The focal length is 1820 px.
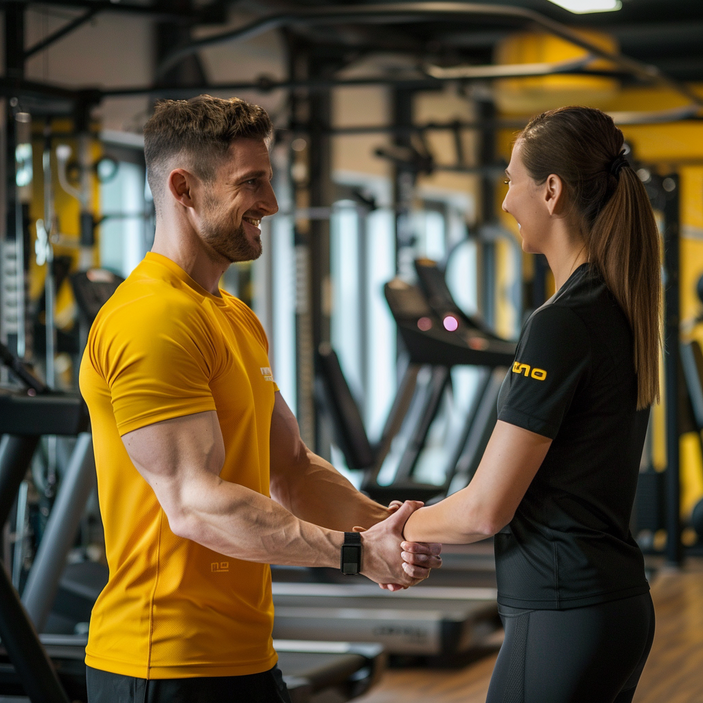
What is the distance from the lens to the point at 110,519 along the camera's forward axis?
2.80 m

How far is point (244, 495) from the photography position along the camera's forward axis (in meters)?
2.73

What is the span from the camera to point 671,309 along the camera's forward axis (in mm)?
10822

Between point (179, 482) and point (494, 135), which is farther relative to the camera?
point (494, 135)

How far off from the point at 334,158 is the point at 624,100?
4.07 meters

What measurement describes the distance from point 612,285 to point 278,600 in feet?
19.9

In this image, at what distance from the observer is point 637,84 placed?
16480 millimetres

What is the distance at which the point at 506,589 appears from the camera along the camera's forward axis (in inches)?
109

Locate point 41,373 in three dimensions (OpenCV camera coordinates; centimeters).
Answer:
(-150, 10, 885)

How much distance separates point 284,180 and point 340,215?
264 cm

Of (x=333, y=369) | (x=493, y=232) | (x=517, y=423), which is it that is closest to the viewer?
(x=517, y=423)

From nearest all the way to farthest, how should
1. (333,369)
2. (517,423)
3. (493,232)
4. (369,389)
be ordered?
(517,423) → (333,369) → (493,232) → (369,389)

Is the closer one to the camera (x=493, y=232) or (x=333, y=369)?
(x=333, y=369)

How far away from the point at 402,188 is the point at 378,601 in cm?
394

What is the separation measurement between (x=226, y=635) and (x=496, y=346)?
7600 mm

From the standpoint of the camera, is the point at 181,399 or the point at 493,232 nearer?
the point at 181,399

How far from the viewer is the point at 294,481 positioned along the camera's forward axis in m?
3.55

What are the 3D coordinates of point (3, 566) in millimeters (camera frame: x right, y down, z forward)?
(-902, 557, 4720)

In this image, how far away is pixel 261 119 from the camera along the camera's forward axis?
10.1 feet

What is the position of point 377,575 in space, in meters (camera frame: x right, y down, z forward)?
(0.04, 0.38, 3.10)

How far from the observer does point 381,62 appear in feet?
51.5

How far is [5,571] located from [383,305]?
37.8 ft

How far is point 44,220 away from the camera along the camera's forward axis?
847cm
